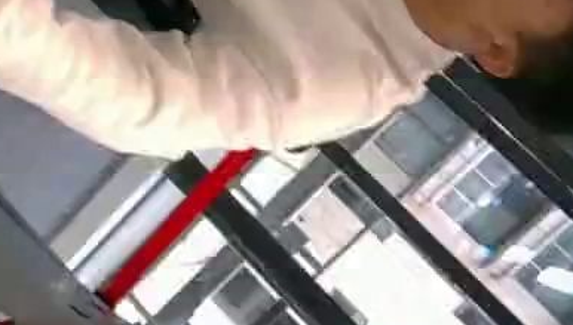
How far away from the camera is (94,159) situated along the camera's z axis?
9.926 feet

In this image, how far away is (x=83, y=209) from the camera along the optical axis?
3.381m

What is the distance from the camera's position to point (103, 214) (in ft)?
11.112

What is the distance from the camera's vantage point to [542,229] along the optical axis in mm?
3278

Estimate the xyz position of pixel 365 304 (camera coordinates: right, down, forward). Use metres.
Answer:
(0.409, 0.760, 3.455)

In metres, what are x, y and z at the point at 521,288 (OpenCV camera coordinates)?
(1.120, 0.620, 3.272)

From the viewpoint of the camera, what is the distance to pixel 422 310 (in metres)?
3.389

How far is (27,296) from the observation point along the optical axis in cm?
110.2

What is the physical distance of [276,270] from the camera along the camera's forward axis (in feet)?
11.279

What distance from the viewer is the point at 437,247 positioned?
3.371 metres

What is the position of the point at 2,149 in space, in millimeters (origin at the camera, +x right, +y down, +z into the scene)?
(-1081, -56, 2330)

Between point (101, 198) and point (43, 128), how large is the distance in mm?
1006

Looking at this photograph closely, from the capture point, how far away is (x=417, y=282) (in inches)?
134.11
